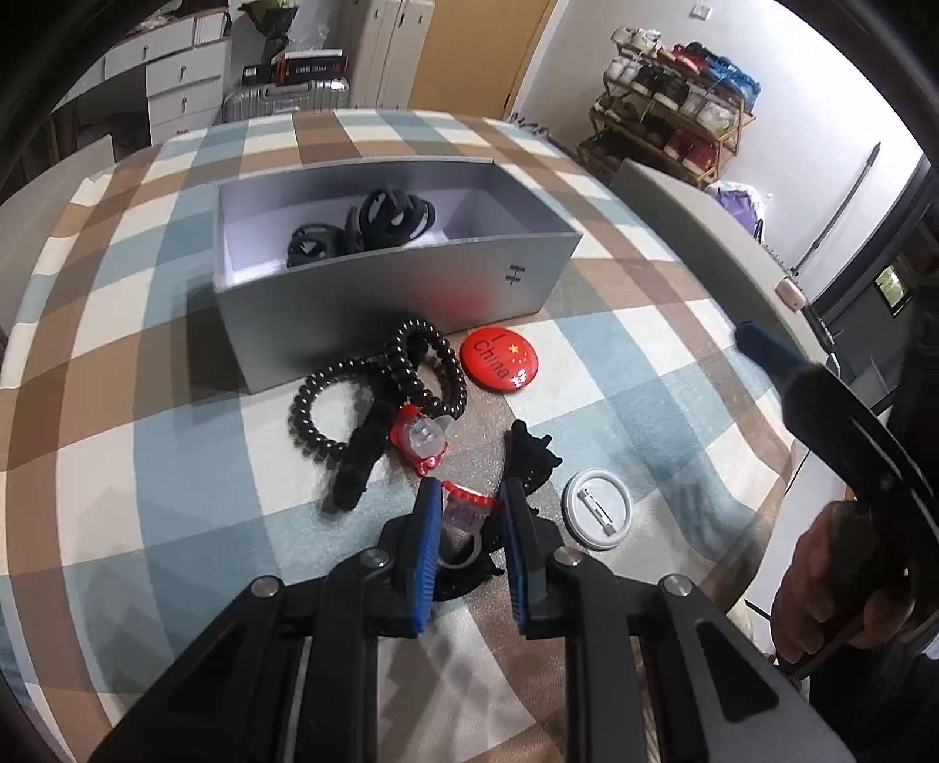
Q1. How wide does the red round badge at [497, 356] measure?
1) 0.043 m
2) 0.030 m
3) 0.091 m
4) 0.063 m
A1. 1) 0.043 m

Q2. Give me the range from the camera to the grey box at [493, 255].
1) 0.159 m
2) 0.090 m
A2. 1) 0.159 m

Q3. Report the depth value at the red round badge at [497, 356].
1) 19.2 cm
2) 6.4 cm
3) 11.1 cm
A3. 1) 19.2 cm

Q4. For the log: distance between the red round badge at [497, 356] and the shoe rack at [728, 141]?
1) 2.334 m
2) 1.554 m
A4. 2) 1.554 m

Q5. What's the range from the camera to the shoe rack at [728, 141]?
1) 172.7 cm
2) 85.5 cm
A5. 2) 85.5 cm

